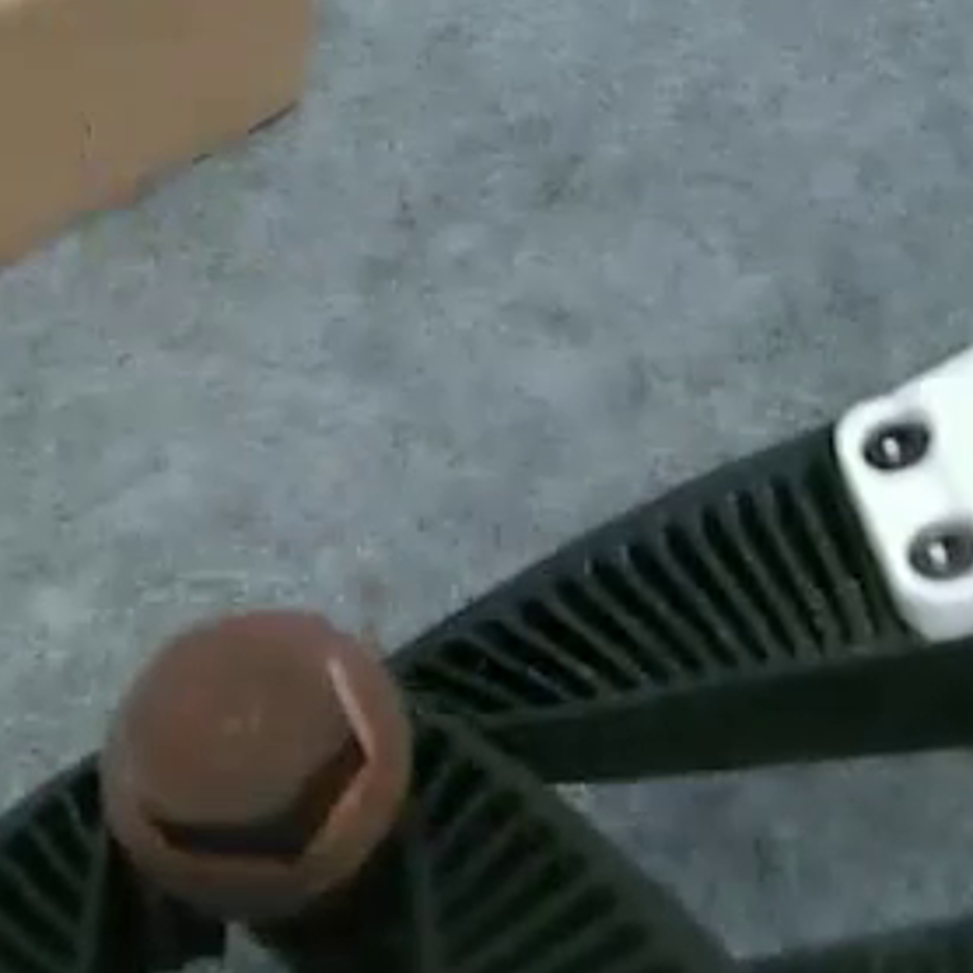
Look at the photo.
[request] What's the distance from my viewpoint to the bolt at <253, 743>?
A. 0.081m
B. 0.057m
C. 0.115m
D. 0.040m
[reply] C
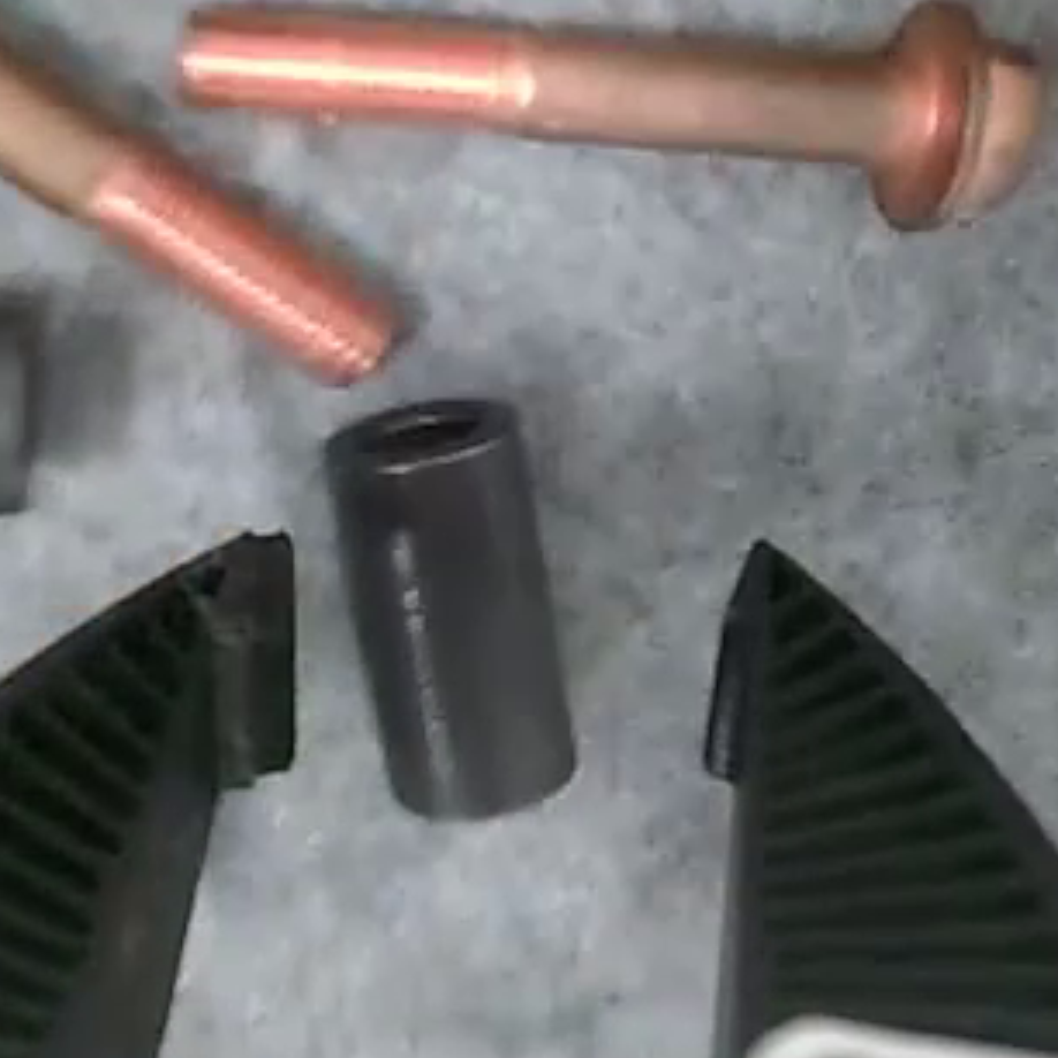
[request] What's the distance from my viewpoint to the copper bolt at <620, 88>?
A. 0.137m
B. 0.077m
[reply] A
